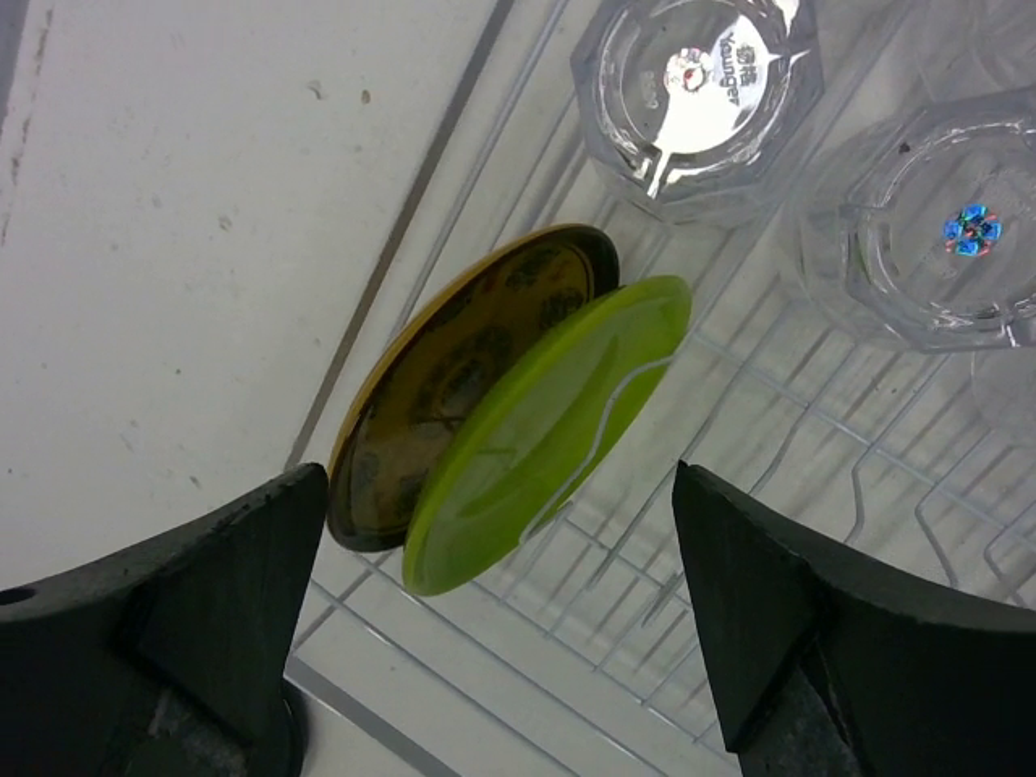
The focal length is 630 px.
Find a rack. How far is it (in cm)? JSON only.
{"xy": [868, 444], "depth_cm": 28.1}
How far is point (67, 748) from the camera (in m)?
0.069
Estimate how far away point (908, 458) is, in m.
0.277
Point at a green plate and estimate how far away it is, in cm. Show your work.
Pixel: (523, 444)
Opposite edges: (405, 583), (676, 277)
Span in pixels = sqrt((676 - 405)^2 + (583 - 277)^2) = 409 px
Actual span: about 13.4 cm
Distance from the camera = focal length * actual span / span in pixels = 630 * 13.4 / 409 = 20.6 cm
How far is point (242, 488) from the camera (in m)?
0.388
